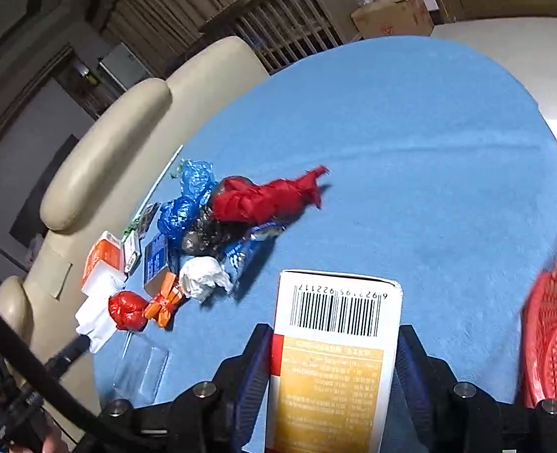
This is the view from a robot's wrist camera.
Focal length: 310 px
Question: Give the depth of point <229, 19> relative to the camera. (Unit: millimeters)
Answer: 1990 mm

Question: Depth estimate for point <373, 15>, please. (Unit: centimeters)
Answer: 168.6 cm

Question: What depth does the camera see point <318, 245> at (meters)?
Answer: 0.289 m

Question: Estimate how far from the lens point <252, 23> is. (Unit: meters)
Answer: 1.982 m

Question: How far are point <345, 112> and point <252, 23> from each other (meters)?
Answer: 2.127 m

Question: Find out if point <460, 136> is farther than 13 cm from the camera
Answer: yes

